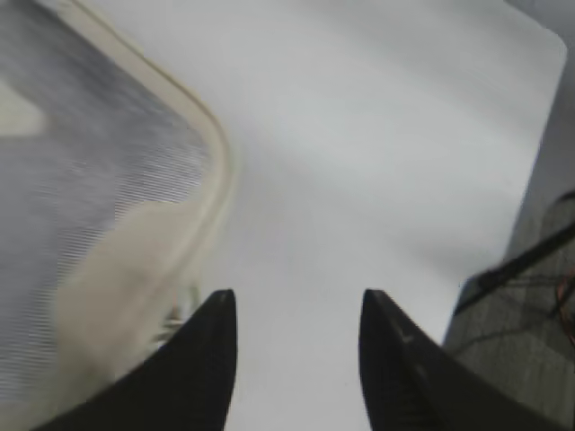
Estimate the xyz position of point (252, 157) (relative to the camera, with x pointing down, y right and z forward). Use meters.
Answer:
(-0.037, -0.029, 0.374)

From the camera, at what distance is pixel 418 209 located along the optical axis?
1.304 ft

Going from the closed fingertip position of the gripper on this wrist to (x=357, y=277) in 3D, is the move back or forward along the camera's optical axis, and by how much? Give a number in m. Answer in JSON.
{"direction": "forward", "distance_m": 0.230}

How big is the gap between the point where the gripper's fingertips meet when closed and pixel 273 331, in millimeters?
201

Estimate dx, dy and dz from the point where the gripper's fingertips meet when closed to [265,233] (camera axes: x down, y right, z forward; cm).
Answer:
(-1.0, -2.0, 22.6)

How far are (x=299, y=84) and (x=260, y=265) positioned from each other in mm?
191

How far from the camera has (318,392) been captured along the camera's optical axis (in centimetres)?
30.1

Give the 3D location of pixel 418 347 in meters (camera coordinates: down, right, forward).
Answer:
(0.029, 0.026, 0.087)

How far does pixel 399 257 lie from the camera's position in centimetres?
36.8

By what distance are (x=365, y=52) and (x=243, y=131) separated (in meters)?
0.18

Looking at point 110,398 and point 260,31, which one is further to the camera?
point 260,31

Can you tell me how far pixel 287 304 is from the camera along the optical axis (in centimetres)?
32.4

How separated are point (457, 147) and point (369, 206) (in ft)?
0.44

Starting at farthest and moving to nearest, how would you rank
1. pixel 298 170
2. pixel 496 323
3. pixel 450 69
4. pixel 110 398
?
pixel 496 323, pixel 450 69, pixel 298 170, pixel 110 398

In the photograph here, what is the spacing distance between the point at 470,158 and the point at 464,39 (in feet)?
0.59

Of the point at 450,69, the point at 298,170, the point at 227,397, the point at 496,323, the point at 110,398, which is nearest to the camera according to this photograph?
the point at 110,398

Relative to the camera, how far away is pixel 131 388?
0.239ft

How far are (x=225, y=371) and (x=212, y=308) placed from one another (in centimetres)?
1.5

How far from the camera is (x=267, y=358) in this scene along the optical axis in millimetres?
302

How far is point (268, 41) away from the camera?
0.44 metres

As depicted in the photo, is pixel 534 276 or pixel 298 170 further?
pixel 534 276

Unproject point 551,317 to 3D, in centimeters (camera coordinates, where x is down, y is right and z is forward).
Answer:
(34.4, 77.8, 131.7)

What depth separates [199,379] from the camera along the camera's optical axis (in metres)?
0.08

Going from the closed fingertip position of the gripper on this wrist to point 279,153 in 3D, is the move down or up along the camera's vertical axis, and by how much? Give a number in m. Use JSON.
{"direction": "up", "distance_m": 0.077}

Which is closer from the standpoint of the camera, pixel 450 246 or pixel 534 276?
pixel 450 246

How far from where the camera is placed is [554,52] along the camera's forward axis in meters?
0.58

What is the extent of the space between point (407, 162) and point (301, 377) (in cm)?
22.3
